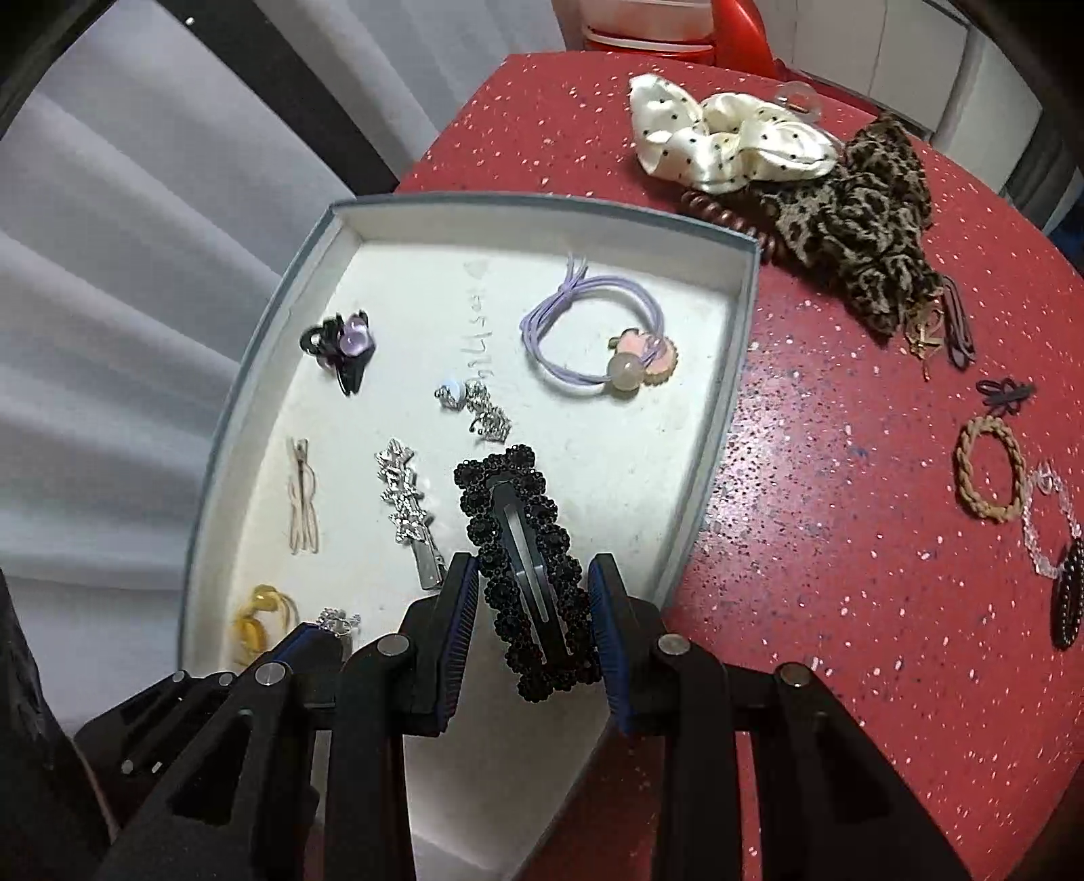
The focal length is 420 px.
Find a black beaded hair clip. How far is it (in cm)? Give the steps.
Location: (502, 487)
Opposite edges: (485, 586), (574, 558)
Size in pixels = sqrt((574 - 485)**2 + (586 - 558)**2) = 93 px
True size ~ 2.8 cm
Distance from the camera = focal length * true size / size in pixels = 420 * 2.8 / 93 = 12.6 cm
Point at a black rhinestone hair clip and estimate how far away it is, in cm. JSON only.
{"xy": [340, 347], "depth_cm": 16.6}
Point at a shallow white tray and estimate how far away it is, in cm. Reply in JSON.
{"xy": [446, 273], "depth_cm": 18.1}
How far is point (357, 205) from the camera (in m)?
0.17
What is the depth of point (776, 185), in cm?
12.6
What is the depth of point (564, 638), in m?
0.12
